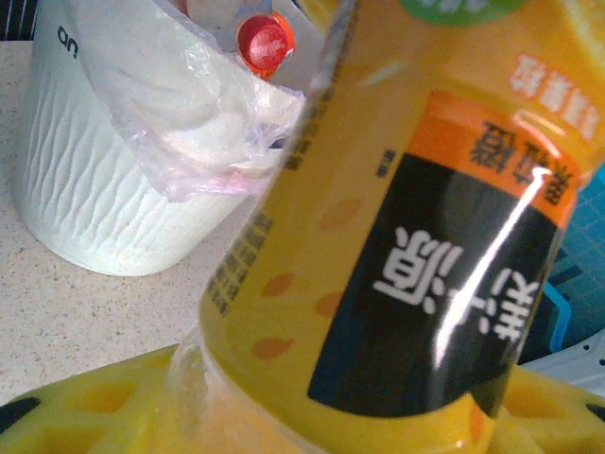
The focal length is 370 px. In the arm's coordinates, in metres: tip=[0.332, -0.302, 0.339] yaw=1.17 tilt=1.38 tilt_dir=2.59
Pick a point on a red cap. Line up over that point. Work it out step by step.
Red cap: pixel (265, 42)
Spot straight below the gripper: (307, 361)
Offset right in the image ≈ -0.036 m
Offset up in the image ≈ 0.200 m
Image right, in the arm's axes = (cos(yaw), sin(yaw)) = (cos(1.17), sin(1.17)) = (0.390, 0.921)
Image up, in the arm's axes = (-sin(yaw), cos(yaw)) = (-0.921, 0.390)
Move = offset right · image right + offset up · image up = -0.036 · (0.390, 0.921) + 0.200 · (-0.921, 0.390) = (-0.198, 0.045) m
Goal = tip + move = (0.332, -0.302) + (-0.198, 0.045) = (0.134, -0.257) m
Length of the move = √((-0.198)² + 0.045²) = 0.203 m
Lined up before moving (within 0.02 m)? 0.203 ≥ 0.02, so no
